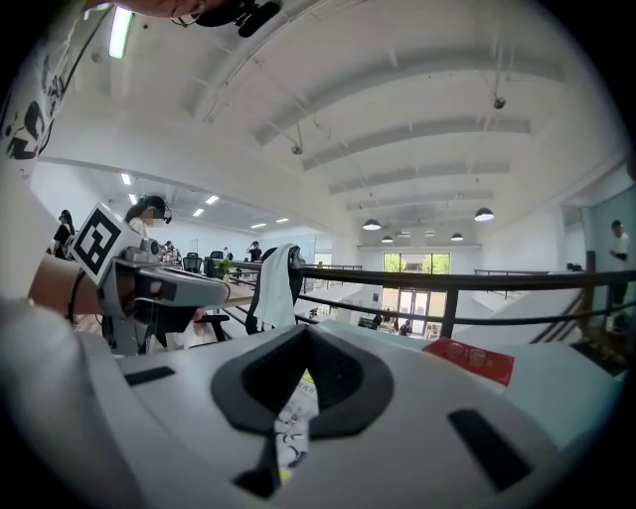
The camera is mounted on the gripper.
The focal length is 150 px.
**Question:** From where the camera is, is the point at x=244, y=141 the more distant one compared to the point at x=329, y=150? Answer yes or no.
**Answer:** no

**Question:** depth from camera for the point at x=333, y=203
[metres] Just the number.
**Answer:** 5.23

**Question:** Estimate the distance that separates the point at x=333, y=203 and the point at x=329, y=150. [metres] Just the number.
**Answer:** 2.19

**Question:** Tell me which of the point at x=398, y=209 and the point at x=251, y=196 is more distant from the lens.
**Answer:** point at x=398, y=209

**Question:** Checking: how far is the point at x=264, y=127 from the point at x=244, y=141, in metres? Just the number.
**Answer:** 0.52

